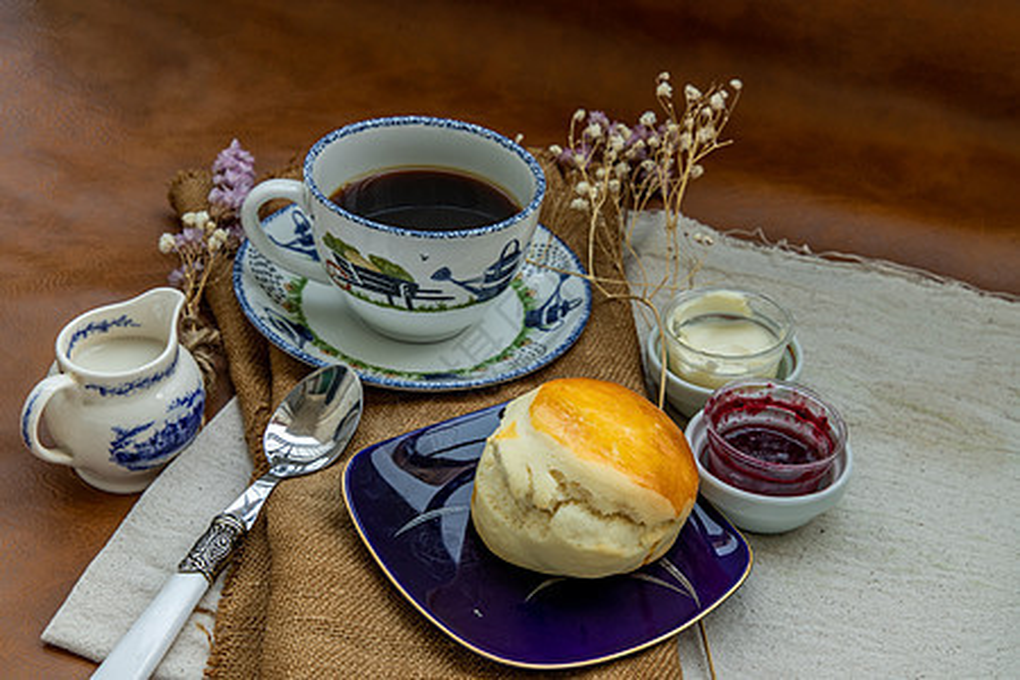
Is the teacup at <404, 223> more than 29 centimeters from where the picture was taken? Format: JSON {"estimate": true}
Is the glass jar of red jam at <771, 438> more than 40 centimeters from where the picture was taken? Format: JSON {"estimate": true}
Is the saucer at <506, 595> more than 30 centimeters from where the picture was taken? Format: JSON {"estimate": true}
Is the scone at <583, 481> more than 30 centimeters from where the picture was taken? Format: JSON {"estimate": true}
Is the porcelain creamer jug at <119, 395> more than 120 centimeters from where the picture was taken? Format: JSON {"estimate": false}
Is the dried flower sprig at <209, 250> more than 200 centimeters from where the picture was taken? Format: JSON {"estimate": false}
